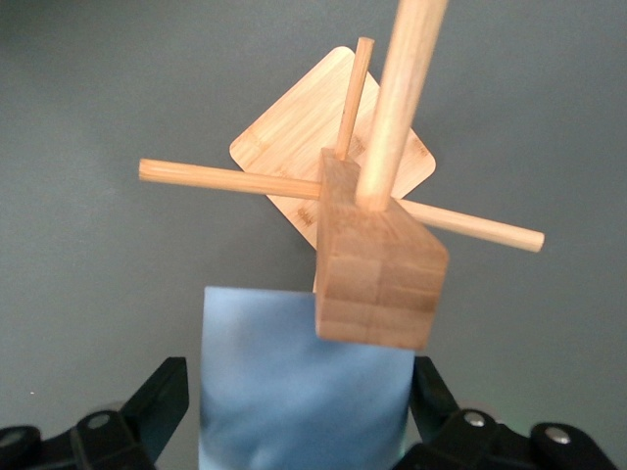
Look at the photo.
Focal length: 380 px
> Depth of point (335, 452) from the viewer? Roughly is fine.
~12 cm
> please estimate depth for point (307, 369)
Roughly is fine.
~12 cm
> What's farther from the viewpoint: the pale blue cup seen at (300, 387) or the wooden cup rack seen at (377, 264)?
the pale blue cup
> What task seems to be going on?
Hanging a cup on a rack
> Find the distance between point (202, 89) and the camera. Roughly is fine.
~39 cm
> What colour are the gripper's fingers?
The gripper's fingers are black.
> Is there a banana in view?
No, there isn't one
